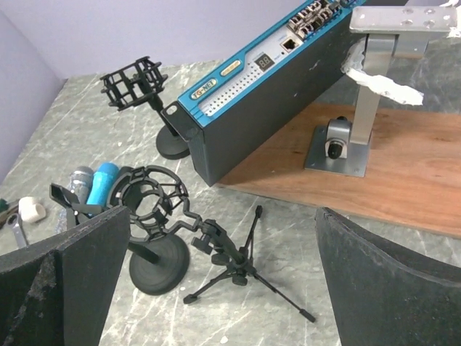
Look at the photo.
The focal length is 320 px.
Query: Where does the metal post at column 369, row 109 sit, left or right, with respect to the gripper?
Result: right
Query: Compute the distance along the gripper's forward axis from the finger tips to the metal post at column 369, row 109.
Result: around 26.3 cm
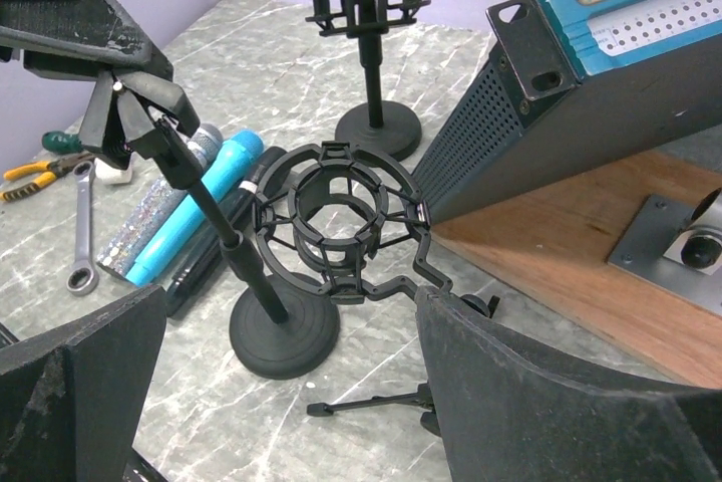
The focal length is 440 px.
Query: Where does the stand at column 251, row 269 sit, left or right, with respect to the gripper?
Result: left
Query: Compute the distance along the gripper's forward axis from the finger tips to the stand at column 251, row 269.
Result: around 10.0 cm
